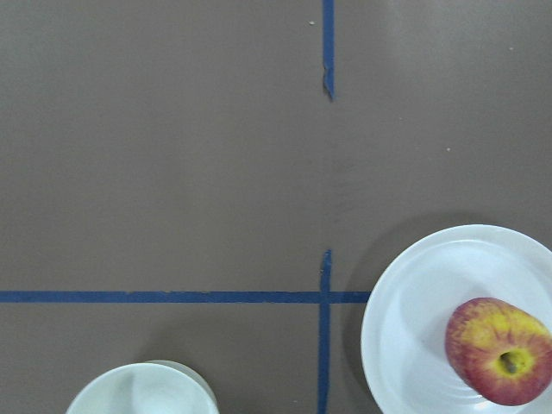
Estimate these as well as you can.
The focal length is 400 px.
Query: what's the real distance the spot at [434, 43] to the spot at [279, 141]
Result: About 16.0 cm.
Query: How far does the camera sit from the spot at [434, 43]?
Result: Depth: 34.9 cm.
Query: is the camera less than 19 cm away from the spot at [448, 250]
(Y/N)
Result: N
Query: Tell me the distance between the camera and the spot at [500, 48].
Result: Approximately 34.8 cm.
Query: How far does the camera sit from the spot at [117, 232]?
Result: The camera is 34.1 cm from the spot at [117, 232].
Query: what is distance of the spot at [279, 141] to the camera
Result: 34.5 cm.
